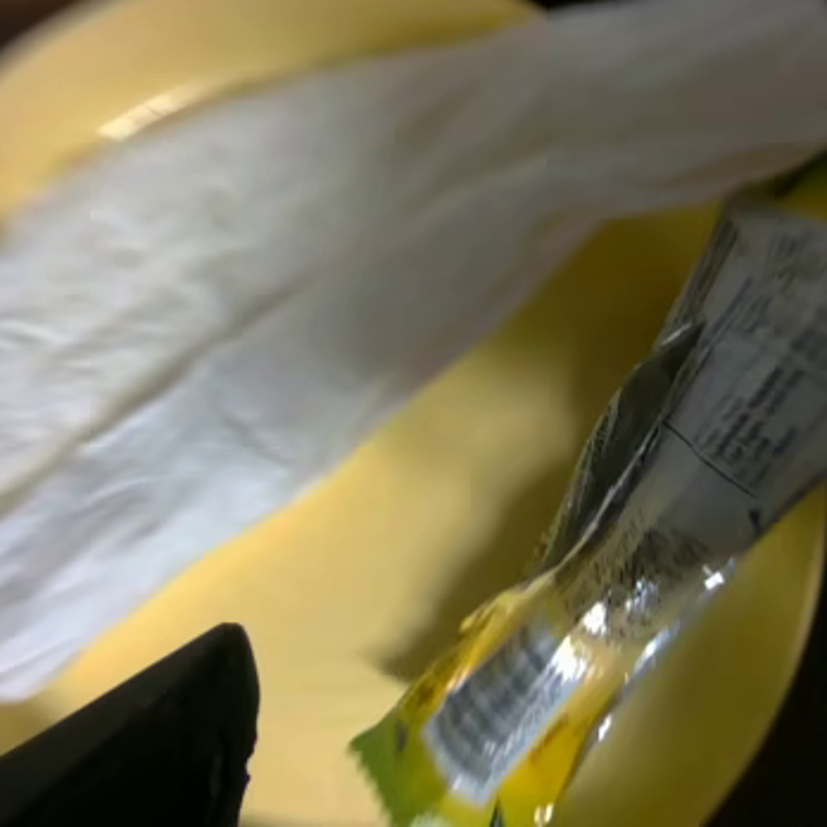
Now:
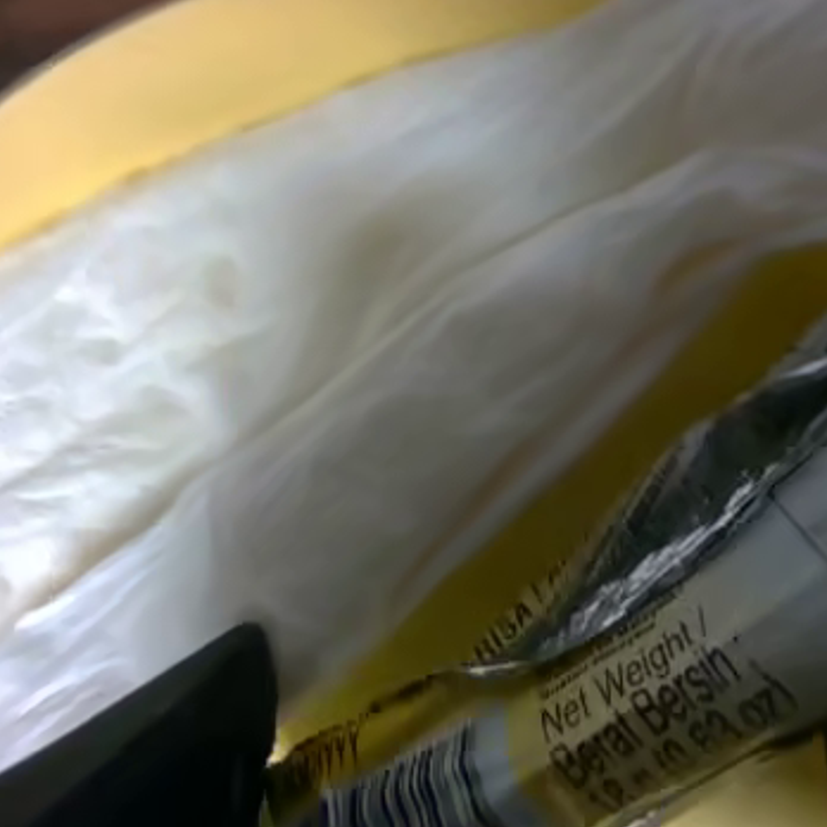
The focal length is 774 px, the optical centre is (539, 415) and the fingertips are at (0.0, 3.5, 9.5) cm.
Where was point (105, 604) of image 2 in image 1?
[137, 441]
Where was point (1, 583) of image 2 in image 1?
[57, 425]
